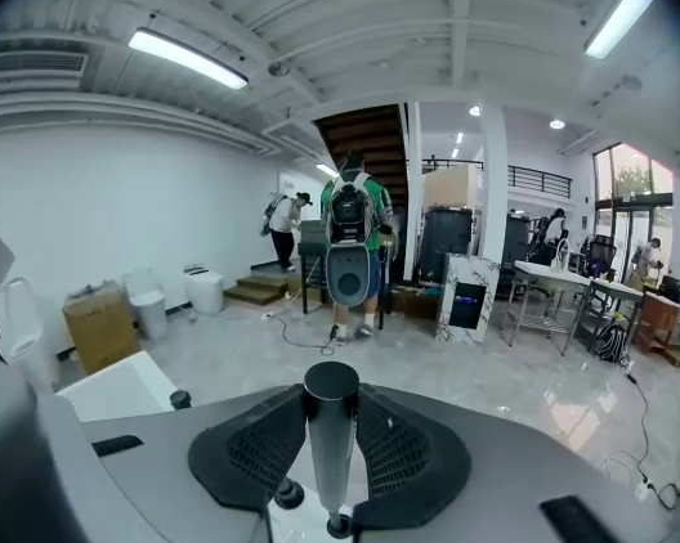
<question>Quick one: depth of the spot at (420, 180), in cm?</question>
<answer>~243.6 cm.</answer>
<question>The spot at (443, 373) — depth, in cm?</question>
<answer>~127.1 cm.</answer>
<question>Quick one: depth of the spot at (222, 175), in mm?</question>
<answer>~2765 mm.</answer>
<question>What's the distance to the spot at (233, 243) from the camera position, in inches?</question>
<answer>~123.2 in.</answer>
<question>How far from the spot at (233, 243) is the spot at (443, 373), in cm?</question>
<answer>~347.8 cm.</answer>
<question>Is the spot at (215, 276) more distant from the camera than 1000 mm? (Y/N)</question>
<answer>Y.</answer>
